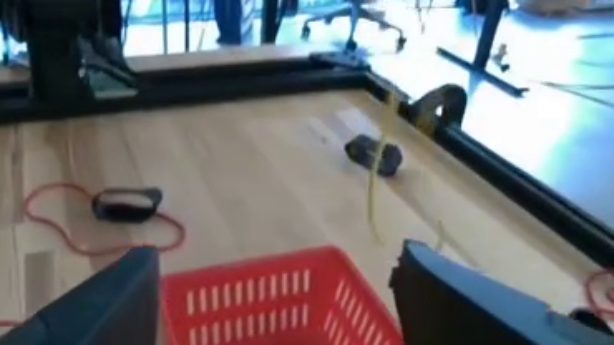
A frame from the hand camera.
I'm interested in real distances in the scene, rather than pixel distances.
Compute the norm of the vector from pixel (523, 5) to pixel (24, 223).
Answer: Going straight from pixel (523, 5) to pixel (24, 223) covers 4932 millimetres.
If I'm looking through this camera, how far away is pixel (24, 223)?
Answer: The estimated depth of pixel (24, 223) from the camera is 395 millimetres.
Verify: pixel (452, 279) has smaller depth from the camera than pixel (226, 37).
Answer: Yes.
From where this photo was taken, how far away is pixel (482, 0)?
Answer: From the viewpoint of this photo, pixel (482, 0) is 4018 millimetres away.
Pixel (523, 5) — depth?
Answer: Pixel (523, 5) is at a depth of 4692 millimetres.
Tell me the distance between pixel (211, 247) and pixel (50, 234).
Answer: The segment joining pixel (211, 247) and pixel (50, 234) has a length of 124 millimetres.
